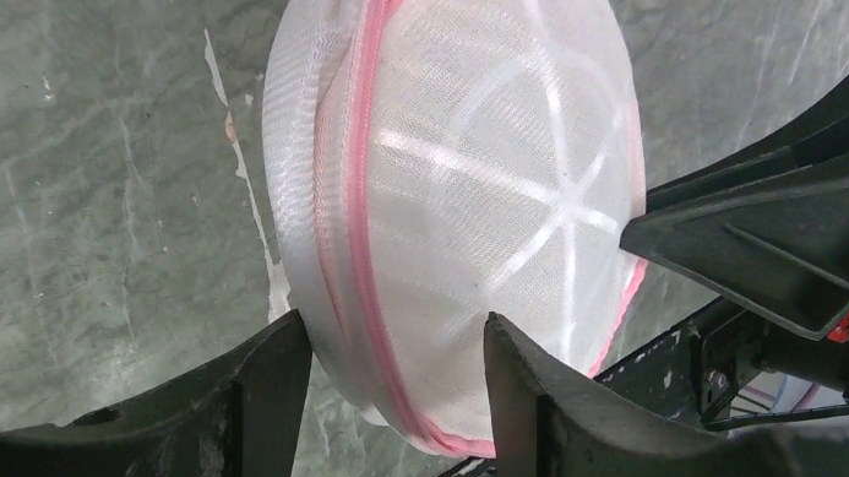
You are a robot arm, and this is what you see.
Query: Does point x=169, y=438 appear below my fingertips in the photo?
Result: yes
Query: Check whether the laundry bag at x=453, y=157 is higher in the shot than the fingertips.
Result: yes
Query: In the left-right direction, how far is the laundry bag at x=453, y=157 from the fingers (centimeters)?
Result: 1.5 centimeters to the right
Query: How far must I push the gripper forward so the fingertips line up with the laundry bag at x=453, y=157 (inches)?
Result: approximately 1.2 inches
